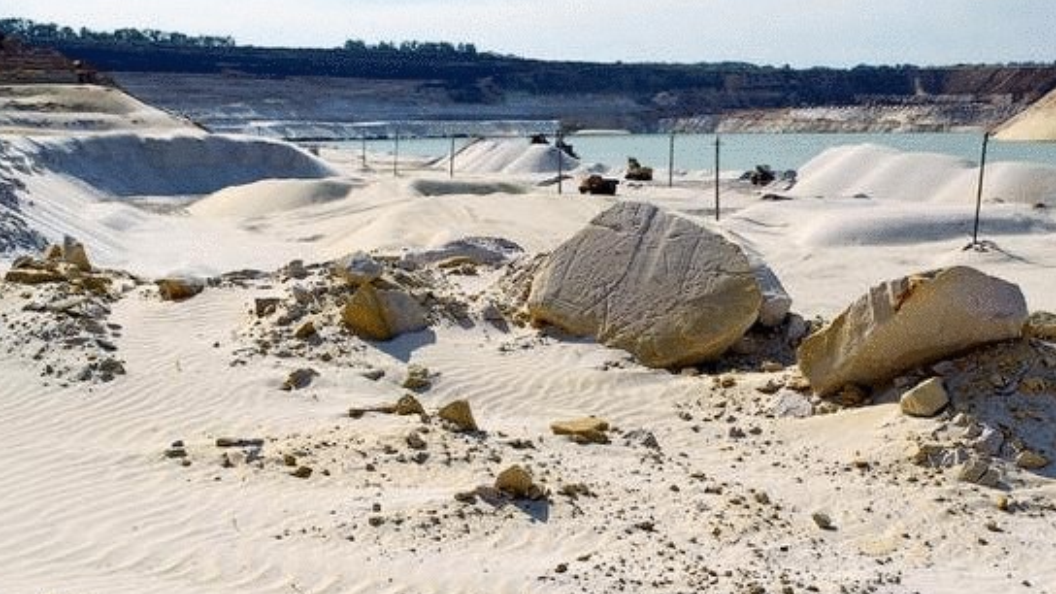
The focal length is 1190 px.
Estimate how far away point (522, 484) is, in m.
7.125
